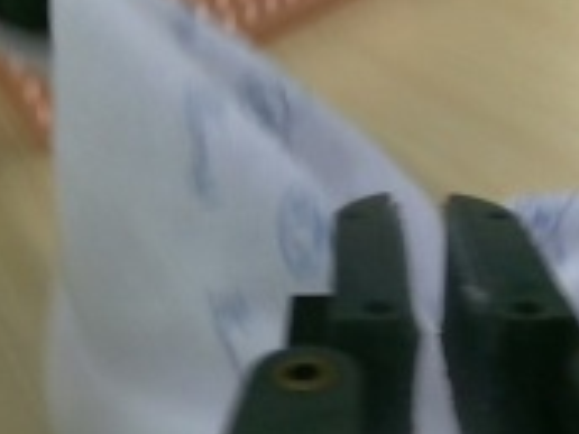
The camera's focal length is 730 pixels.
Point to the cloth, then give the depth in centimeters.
(200, 227), 18 cm
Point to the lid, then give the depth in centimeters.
I can't tell, because I don't see any lid.
